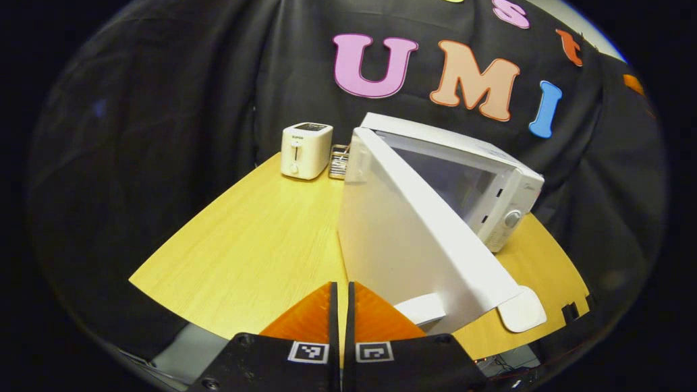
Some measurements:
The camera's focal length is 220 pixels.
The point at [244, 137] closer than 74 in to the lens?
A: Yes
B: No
A
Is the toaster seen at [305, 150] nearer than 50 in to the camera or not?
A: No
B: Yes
B
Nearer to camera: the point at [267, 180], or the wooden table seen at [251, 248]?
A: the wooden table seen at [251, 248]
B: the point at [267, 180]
A
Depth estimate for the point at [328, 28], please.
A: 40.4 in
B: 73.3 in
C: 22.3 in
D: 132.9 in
C
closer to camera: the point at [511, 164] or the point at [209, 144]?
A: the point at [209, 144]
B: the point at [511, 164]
B
